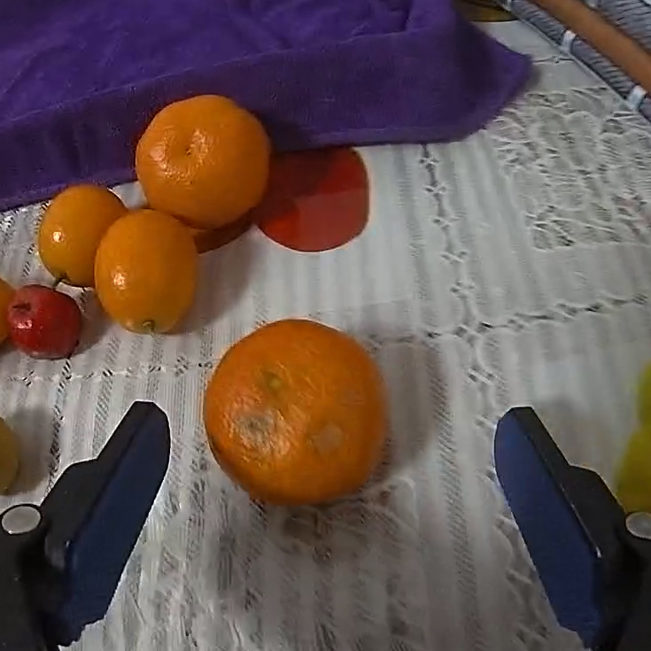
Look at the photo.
need width of the orange near 292,406
Reply in plain English. Answer: Around 39 millimeters, I'd say.
